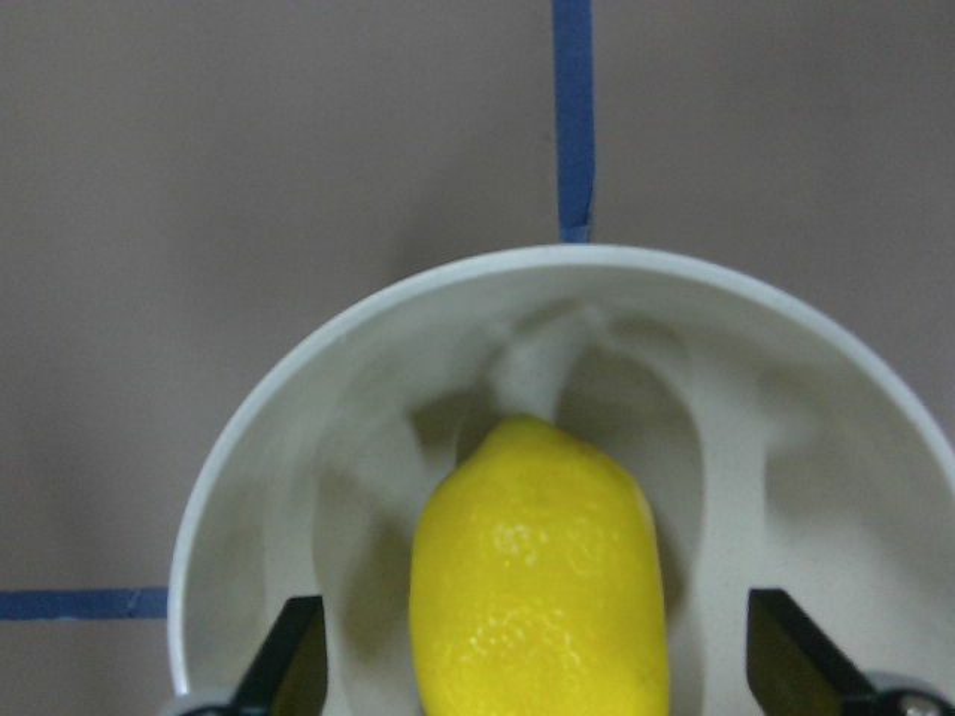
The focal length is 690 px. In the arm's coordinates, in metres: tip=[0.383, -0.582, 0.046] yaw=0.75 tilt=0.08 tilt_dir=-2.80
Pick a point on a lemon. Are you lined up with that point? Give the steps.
Lemon: at (534, 604)
Going straight down, the gripper lands at: (531, 607)
Offset right in the picture ≈ 0.001 m
Offset up in the picture ≈ 0.007 m
Picture right, in the arm's axes = (cos(yaw), sin(yaw)) = (cos(0.75), sin(0.75)) = (0.732, 0.682)
Picture up, in the arm's axes = (-sin(yaw), cos(yaw)) = (-0.682, 0.732)
Move = offset right × picture right + offset up × picture up = 0.001 × (0.732, 0.682) + 0.007 × (-0.682, 0.732) = (-0.004, 0.006) m
New position = tip + move = (0.383, -0.582) + (-0.004, 0.006) = (0.379, -0.576) m
Length of the move = √((-0.004)² + 0.006²) = 0.007 m
Lined up (within 0.02 m)? 0.007 < 0.02, so yes
